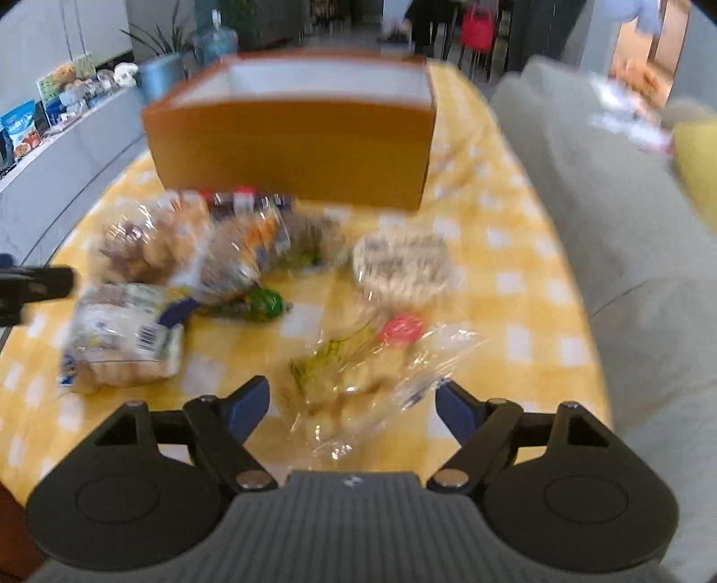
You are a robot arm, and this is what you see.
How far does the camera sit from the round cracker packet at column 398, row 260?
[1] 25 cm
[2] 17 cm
1
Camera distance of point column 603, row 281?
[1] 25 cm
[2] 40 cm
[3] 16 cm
2
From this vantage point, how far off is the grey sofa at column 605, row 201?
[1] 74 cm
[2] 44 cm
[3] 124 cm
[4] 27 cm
2
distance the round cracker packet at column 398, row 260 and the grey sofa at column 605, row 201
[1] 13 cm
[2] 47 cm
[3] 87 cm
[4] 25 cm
2
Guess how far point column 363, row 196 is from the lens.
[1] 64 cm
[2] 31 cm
2
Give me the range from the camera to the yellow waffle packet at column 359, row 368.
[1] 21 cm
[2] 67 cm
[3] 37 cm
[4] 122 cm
1
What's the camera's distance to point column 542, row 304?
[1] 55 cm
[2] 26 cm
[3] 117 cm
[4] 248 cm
2
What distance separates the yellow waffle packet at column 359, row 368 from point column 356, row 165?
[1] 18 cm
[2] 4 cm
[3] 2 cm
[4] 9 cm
1
